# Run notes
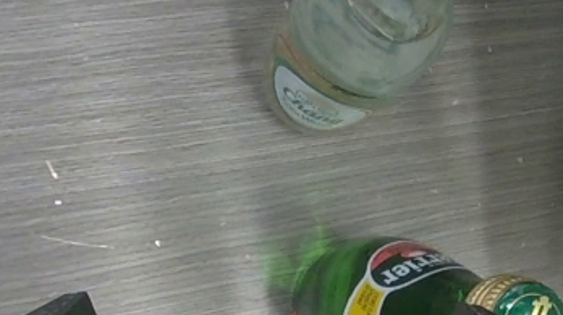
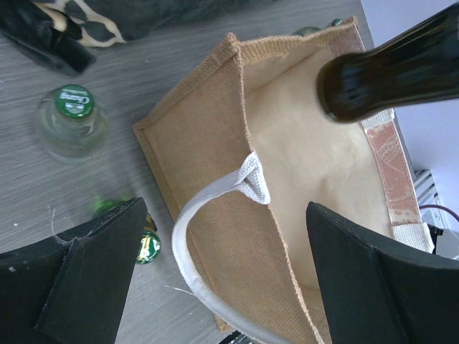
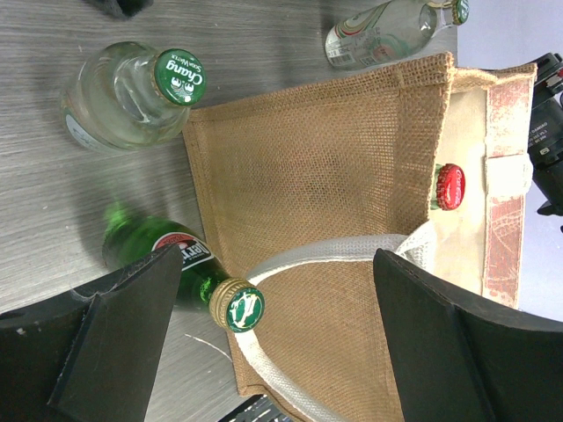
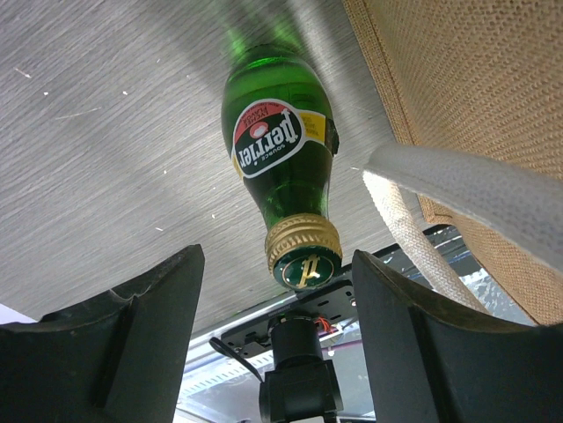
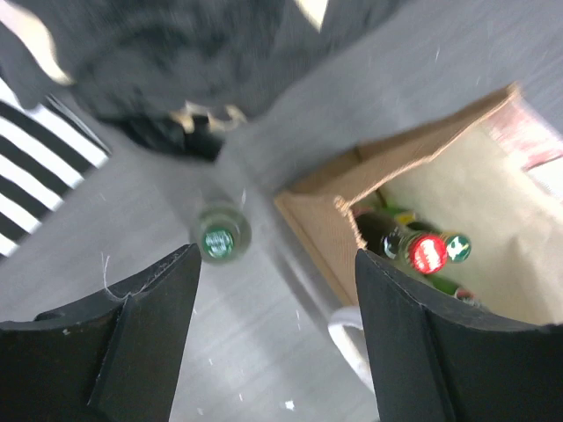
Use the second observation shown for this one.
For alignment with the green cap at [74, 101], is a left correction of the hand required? Yes.
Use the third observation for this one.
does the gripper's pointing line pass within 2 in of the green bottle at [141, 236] No.
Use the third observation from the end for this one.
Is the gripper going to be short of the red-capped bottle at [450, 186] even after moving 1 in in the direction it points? Yes.
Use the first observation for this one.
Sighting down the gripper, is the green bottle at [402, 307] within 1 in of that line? No.
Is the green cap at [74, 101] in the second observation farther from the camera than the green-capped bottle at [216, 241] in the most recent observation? No.
